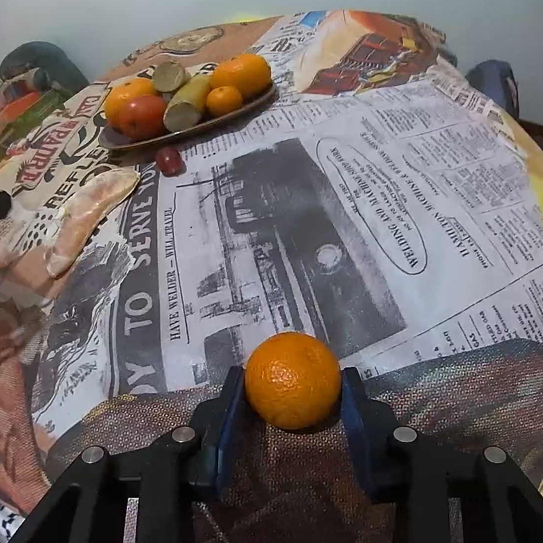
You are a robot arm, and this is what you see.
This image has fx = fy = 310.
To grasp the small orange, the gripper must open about 1.4 inches.
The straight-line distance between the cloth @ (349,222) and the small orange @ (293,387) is 3.9 inches.
